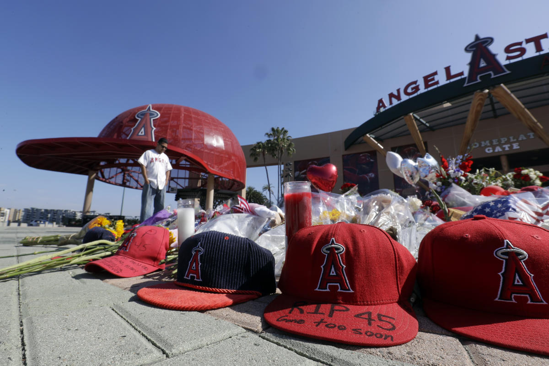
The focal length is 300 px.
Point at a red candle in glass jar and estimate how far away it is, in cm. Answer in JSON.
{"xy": [297, 207], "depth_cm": 64.0}
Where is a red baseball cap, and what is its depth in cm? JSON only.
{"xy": [346, 286], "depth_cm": 44.0}
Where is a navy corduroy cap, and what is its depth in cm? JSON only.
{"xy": [215, 274], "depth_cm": 52.2}
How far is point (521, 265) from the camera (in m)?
0.416
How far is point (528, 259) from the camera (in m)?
0.418
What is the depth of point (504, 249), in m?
0.423
